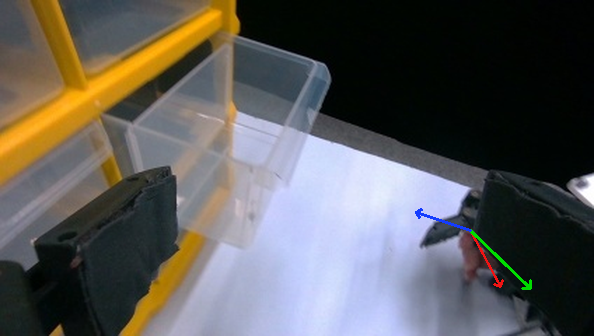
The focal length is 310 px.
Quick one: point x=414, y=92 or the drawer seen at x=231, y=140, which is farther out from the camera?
Point x=414, y=92
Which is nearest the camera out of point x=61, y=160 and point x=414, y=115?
Point x=61, y=160
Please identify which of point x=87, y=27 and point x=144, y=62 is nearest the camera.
Point x=87, y=27
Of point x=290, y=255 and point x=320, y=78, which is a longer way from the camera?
Point x=290, y=255
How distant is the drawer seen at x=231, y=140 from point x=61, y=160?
15.8 cm
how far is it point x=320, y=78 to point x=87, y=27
13.5 cm
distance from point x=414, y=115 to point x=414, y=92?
10.3 cm
